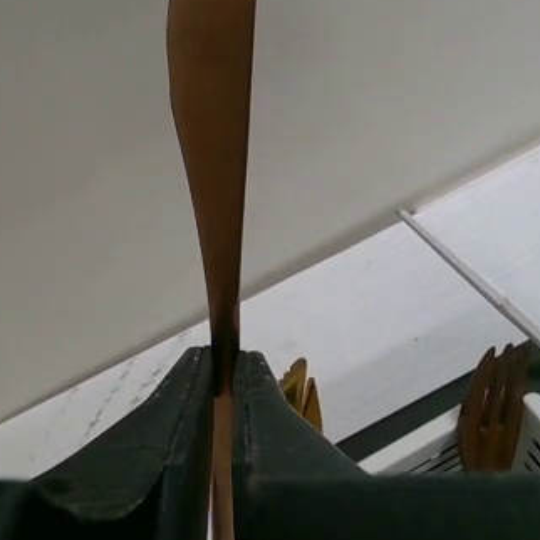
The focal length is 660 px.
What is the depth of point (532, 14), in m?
0.367
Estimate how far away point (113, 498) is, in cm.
6.9
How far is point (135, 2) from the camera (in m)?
0.262
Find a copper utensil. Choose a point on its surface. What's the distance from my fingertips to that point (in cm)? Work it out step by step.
Where the fingertips would meet: at (222, 364), depth ≈ 14.9 cm
Copper utensil: at (490, 416), depth ≈ 22.6 cm
Forward = object depth − fingertip depth = 22.6 − 14.9 = 7.7 cm
Right of the fingertips ≈ 9.0 cm
Down from the fingertips ≈ 2.7 cm
Total distance = √(forward² + right² + down²) = √(7.7² + 9.0² + 2.7²) = 12.1 cm
